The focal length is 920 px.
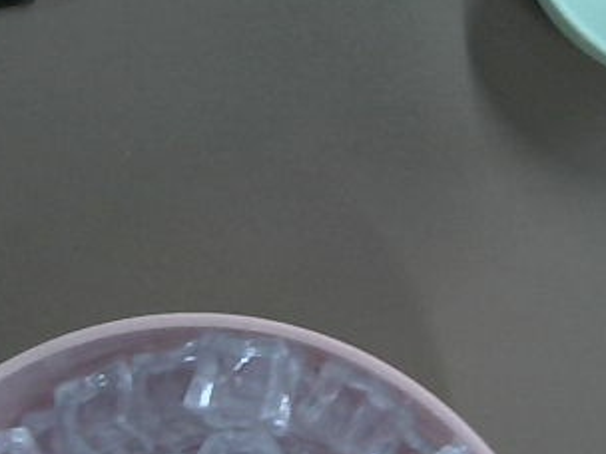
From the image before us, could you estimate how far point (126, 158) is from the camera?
0.338 m

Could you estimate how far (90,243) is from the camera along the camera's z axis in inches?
13.29

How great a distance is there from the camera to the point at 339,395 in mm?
257

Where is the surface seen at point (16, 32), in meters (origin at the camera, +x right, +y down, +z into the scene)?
(-0.106, -0.072, 0.340)

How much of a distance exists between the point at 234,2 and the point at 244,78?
0.029 m

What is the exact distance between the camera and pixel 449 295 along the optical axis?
1.099 ft

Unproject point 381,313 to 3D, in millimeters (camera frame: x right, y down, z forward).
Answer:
(29, 31, 335)

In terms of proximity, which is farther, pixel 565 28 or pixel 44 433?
pixel 565 28

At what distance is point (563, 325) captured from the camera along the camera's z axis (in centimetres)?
33.4

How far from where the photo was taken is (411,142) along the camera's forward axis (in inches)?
13.26

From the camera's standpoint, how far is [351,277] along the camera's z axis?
0.336 meters

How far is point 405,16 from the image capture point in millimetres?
338

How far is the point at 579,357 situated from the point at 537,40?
11.7cm

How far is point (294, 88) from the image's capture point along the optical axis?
0.338 meters

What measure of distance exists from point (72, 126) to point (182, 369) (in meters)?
0.121

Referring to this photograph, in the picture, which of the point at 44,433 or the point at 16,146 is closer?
the point at 44,433

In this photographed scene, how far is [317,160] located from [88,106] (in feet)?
0.284

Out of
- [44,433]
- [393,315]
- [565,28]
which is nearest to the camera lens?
[44,433]

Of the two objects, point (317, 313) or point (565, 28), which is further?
point (317, 313)

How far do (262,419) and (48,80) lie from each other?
0.507 feet

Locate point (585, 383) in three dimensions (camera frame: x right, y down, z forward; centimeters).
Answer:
(10.2, 5.6, 33.3)

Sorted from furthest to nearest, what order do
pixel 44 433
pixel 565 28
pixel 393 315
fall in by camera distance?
pixel 393 315 > pixel 565 28 > pixel 44 433
